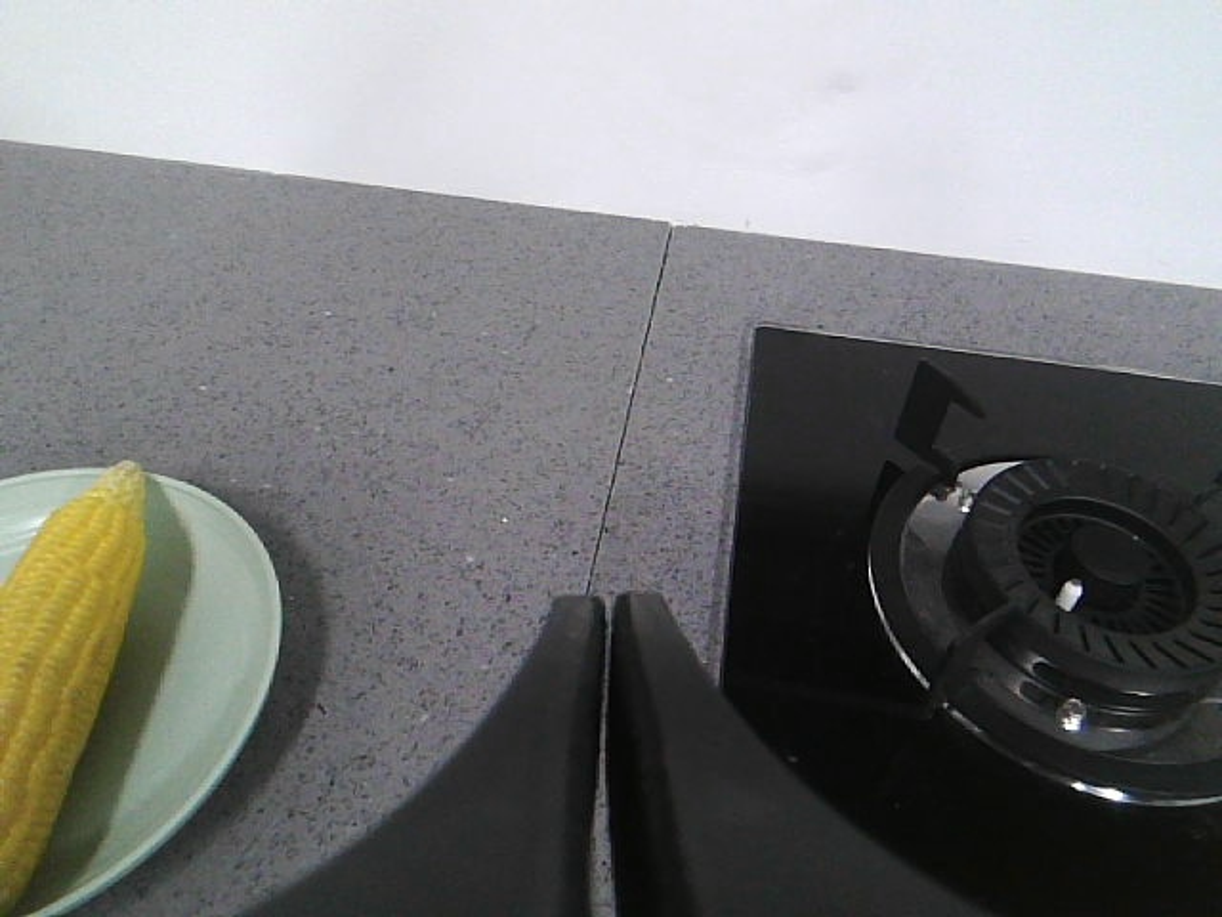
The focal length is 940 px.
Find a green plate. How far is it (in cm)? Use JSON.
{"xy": [197, 658], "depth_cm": 37.2}
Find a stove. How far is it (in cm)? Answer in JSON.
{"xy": [909, 597], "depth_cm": 39.7}
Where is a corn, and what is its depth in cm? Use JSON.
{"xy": [69, 591], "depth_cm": 34.3}
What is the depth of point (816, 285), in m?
0.584
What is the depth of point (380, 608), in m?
0.400
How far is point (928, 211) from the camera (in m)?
0.596
